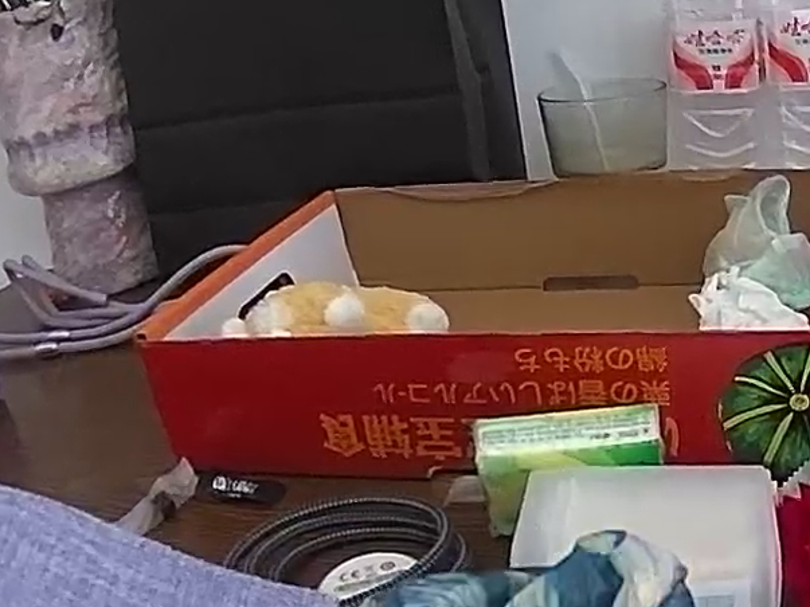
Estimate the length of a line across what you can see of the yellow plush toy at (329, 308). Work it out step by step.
True size ~ 9.2 cm
Opposite edges: (245, 310), (439, 306)
Size in the image = sqrt((439 - 245)**2 + (310 - 306)**2) = 194 px
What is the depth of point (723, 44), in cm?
58.7
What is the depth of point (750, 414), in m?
0.377
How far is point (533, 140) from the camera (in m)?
0.706
